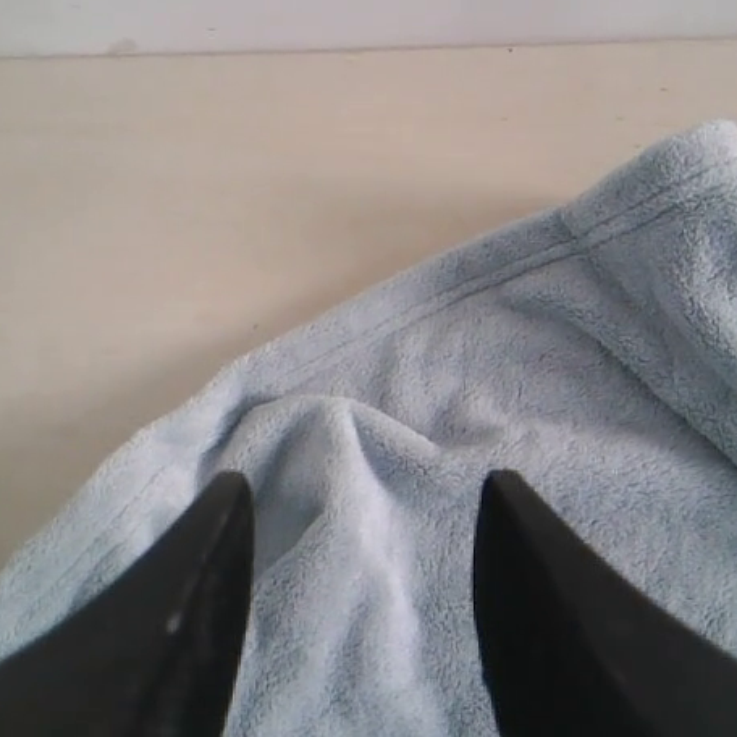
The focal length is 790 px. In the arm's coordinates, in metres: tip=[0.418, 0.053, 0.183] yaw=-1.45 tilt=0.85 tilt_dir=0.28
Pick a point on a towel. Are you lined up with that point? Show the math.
Towel: at (652, 348)
Spot straight below the gripper: (448, 645)
Gap right in the picture ≈ 0.082 m
Gap up in the picture ≈ 0.103 m
Picture right, in the arm's axes = (cos(yaw), sin(yaw)) = (cos(-1.45), sin(-1.45)) = (0.121, -0.993)
Picture up, in the arm's axes = (-sin(yaw), cos(yaw)) = (0.993, 0.121)
Move = gap right * picture right + gap up * picture up = 0.082 * (0.121, -0.993) + 0.103 * (0.993, 0.121) = (0.112, -0.069) m
New position = tip + move = (0.418, 0.053) + (0.112, -0.069) = (0.530, -0.016) m
Length of the move = sqrt(0.112^2 + (-0.069)^2) = 0.132 m
Lined up (within 0.02 m)? 0.132 >= 0.02, so no
